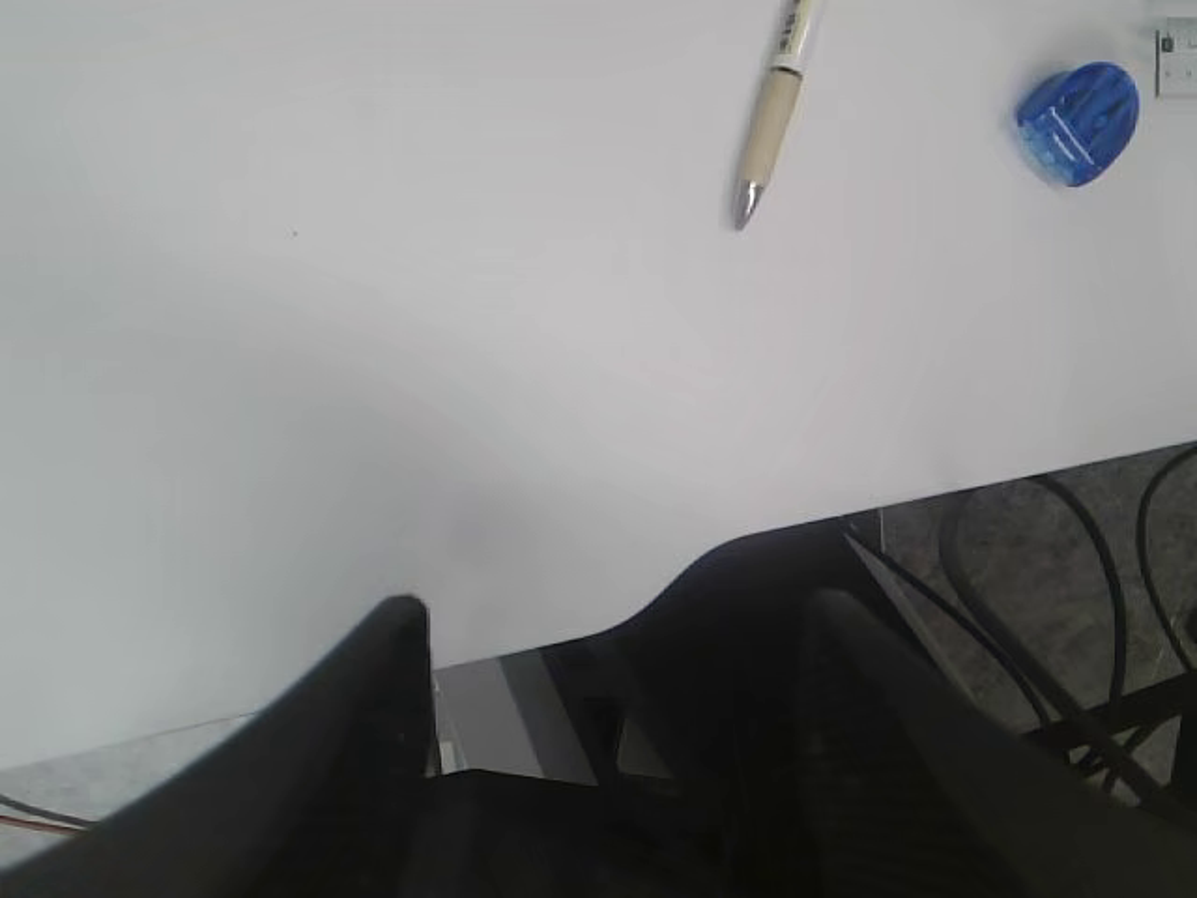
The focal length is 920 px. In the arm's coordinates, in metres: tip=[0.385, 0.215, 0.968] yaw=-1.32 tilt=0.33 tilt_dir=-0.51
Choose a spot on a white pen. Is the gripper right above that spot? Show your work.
White pen: at (782, 83)
Spot straight below the gripper: (473, 437)
Error right in the picture ≈ 0.106 m
Error up in the picture ≈ 0.120 m
Picture right, in the arm's axes = (cos(yaw), sin(yaw)) = (cos(-1.32), sin(-1.32)) = (0.248, -0.969)
Picture up, in the arm's axes = (-sin(yaw), cos(yaw)) = (0.969, 0.248)
Move = error right × picture right + error up × picture up = 0.106 × (0.248, -0.969) + 0.120 × (0.969, 0.248) = (0.143, -0.073) m
New position = tip + move = (0.385, 0.215) + (0.143, -0.073) = (0.528, 0.142) m
Length of the move = √(0.143² + (-0.073)²) = 0.161 m
Lined up (within 0.02 m)? 0.161 ≥ 0.02, so no
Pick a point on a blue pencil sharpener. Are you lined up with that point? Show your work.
Blue pencil sharpener: at (1078, 120)
Spot straight below the gripper: (473, 437)
Error right in the picture ≈ 0.219 m
Error up in the picture ≈ 0.112 m
Picture right, in the arm's axes = (cos(yaw), sin(yaw)) = (cos(-1.32), sin(-1.32)) = (0.248, -0.969)
Picture up, in the arm's axes = (-sin(yaw), cos(yaw)) = (0.969, 0.248)
Move = error right × picture right + error up × picture up = 0.219 × (0.248, -0.969) + 0.112 × (0.969, 0.248) = (0.163, -0.184) m
New position = tip + move = (0.385, 0.215) + (0.163, -0.184) = (0.548, 0.031) m
Length of the move = √(0.163² + (-0.184)²) = 0.246 m
Lined up (within 0.02 m)? 0.246 ≥ 0.02, so no
